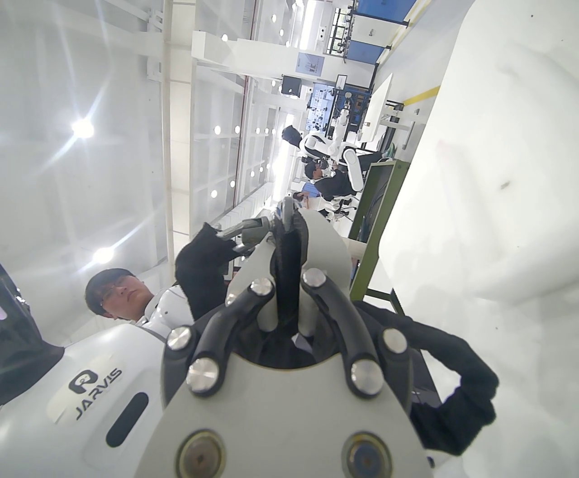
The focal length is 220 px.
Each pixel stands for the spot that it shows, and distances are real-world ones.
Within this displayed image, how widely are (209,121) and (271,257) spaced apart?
5390 mm

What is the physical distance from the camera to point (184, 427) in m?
0.048

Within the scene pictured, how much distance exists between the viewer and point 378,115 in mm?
1968

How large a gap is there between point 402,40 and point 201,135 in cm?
428.9

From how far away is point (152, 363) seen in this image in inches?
12.74

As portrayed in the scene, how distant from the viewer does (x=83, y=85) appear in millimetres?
2521

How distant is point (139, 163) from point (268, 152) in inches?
128.28

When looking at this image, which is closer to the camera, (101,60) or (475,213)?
(475,213)

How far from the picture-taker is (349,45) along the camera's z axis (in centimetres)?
451.2

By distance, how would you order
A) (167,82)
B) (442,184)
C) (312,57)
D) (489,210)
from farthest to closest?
(312,57) > (167,82) > (442,184) > (489,210)

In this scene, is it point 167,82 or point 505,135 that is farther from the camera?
point 167,82

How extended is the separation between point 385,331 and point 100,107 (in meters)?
4.166

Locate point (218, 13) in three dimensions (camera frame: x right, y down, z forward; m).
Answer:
(-1.352, -4.152, 3.842)

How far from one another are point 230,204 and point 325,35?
4892 millimetres

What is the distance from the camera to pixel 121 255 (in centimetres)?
369.4

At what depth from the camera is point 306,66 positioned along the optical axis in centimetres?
426.6

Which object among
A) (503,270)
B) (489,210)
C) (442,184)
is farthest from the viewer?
(442,184)

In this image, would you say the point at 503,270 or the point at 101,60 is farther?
the point at 101,60

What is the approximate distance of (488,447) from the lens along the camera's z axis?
0.182 metres

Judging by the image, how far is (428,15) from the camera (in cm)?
271.3

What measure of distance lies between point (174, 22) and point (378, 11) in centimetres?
345.5

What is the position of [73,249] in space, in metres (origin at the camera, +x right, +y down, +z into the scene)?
(-3.137, 0.268, 2.947)

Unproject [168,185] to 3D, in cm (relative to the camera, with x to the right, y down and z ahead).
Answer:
(-227.7, -86.3, 403.6)
